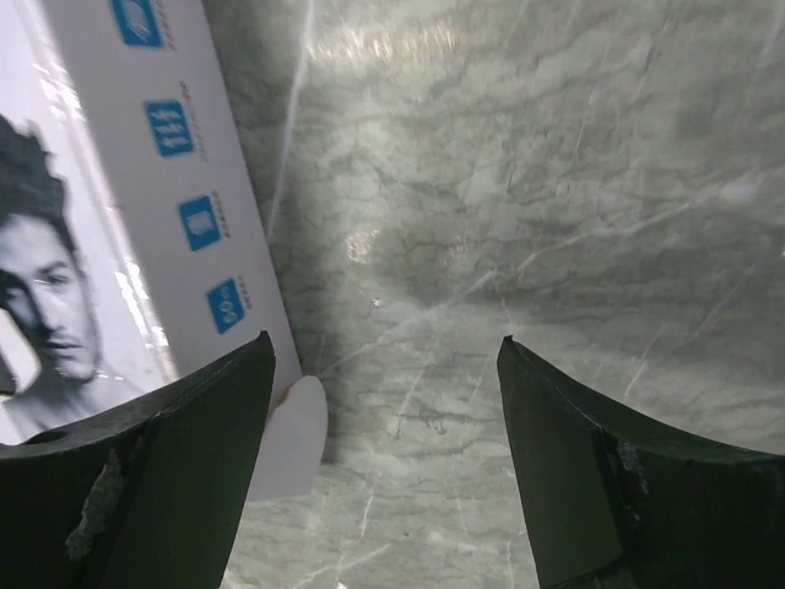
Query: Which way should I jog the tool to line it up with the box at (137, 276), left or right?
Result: left
